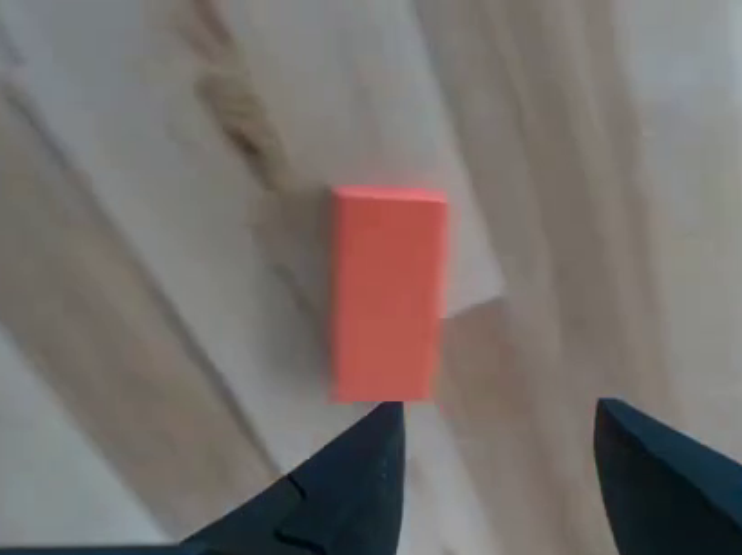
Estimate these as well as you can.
the red-orange block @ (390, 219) distance from fingertips ... 6.9 cm
